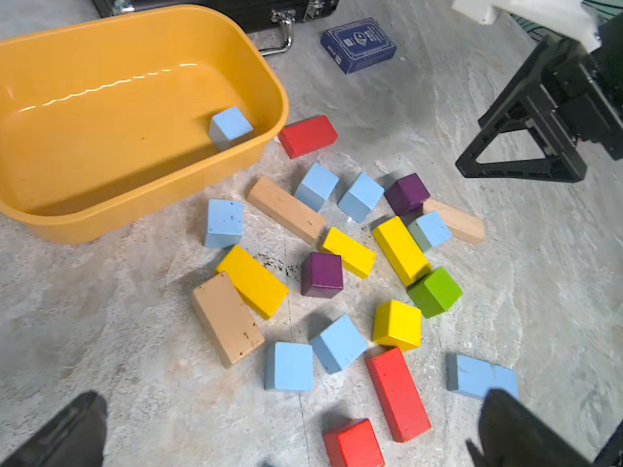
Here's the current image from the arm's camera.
(1) Pulling the yellow-orange plastic tub located at (84, 106) toward the side edge of the photo it's farthest from: left or right?
Solution: right
(2) Which half of the photo would you search to find the part of the yellow-orange plastic tub located at (84, 106), right or left?
Solution: left
